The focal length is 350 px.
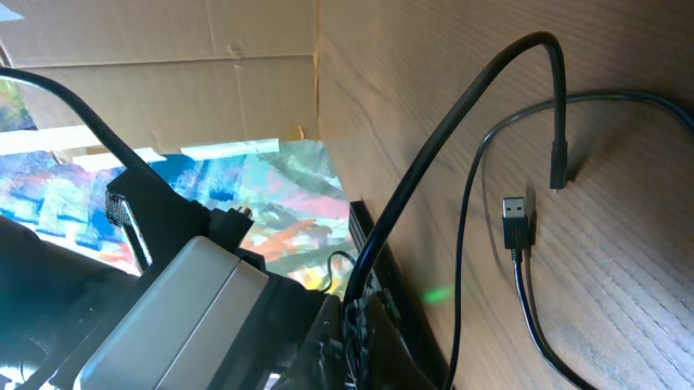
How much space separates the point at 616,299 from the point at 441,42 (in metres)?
0.218

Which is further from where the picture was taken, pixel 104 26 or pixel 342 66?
pixel 104 26

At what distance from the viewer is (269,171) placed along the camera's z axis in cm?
94.1

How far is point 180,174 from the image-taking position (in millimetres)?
877

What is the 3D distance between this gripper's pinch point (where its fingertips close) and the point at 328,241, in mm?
1067

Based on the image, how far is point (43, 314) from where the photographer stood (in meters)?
0.142

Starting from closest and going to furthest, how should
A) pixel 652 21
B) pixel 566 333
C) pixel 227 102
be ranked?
pixel 652 21 < pixel 566 333 < pixel 227 102

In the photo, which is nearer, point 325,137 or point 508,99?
point 508,99

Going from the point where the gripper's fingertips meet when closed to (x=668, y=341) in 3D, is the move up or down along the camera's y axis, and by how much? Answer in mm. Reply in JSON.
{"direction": "down", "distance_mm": 28}

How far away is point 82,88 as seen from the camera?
0.704 metres

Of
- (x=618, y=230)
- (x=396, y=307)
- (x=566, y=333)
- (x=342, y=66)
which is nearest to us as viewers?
(x=618, y=230)

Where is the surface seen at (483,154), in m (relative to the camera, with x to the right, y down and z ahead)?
(0.101, -0.028, 0.255)

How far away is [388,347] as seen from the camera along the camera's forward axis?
6.4cm

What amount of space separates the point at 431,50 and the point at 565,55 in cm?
14.5

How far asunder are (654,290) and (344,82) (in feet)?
1.703

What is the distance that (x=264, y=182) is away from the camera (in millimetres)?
955

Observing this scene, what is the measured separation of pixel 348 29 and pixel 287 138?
398 mm

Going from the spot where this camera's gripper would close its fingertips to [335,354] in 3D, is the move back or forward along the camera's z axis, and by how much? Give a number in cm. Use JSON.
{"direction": "back", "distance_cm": 3.2}

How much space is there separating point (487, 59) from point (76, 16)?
0.743m

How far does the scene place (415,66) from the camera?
0.338 meters

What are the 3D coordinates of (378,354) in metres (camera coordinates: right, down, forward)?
(0.006, 0.028, 0.061)

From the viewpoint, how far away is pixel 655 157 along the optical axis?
0.469 feet

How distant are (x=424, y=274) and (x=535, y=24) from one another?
261 millimetres

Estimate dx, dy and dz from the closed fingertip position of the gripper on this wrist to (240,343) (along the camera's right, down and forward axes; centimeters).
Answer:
(-3.8, 2.1, 3.6)

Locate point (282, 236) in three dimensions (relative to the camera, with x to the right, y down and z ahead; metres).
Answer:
(-0.190, 0.135, 1.091)

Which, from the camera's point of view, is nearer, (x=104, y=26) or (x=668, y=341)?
(x=668, y=341)

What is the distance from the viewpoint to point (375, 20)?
42.3 centimetres
